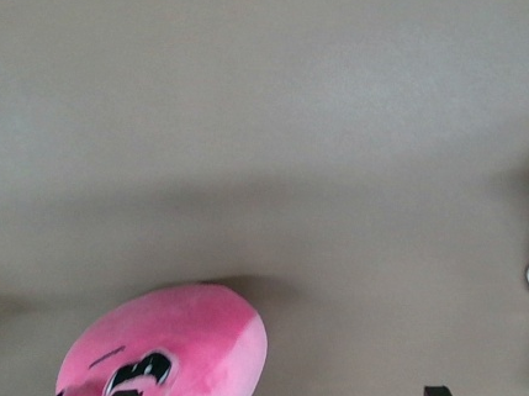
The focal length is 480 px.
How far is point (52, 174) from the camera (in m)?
0.477
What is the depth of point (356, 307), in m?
0.498
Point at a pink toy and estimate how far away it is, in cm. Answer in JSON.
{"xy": [186, 347], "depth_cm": 36.9}
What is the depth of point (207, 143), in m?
0.470
